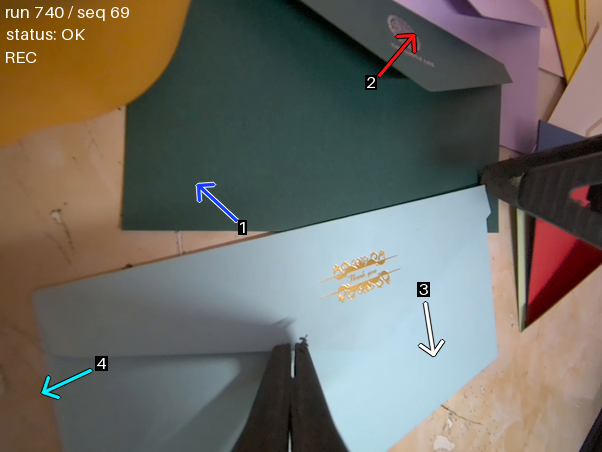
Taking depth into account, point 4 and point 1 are 67 millimetres apart.
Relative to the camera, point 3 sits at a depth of 149 millimetres.
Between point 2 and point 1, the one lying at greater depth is point 2.
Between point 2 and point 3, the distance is 156 millimetres.
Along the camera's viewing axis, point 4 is 65 millimetres out.
